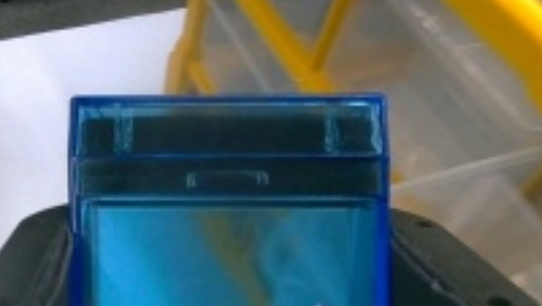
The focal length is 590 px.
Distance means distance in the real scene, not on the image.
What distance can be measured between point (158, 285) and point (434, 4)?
0.655 ft

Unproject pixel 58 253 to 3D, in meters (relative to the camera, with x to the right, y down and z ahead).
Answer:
(-0.030, 0.014, 0.079)

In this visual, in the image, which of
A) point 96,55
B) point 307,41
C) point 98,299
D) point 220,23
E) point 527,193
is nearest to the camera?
point 98,299

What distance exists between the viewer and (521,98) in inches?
8.53

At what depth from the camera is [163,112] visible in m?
0.09

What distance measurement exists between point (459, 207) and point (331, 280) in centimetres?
13.9

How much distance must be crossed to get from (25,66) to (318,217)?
0.56m

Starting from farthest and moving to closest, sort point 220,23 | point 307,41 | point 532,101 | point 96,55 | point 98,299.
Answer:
1. point 96,55
2. point 220,23
3. point 307,41
4. point 532,101
5. point 98,299

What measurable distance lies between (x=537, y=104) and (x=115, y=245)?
166mm

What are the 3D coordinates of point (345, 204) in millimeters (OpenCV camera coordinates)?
(10, 8, 87)

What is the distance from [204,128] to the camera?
8.5 centimetres

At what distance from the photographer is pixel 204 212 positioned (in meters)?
0.08

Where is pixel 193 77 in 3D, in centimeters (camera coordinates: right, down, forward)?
(-5.9, -5.7, 45.0)

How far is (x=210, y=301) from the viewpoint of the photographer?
3.23 inches

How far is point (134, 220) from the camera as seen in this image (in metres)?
0.08

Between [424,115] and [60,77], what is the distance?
1.355 ft

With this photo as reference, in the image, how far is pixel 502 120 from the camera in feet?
0.72

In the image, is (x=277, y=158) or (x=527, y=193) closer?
(x=277, y=158)

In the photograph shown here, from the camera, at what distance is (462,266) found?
0.278ft

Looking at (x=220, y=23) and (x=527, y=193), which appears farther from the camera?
(x=220, y=23)

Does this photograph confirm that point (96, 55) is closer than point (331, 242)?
No

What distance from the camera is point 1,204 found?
1.516ft

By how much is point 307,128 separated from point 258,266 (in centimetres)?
2.1
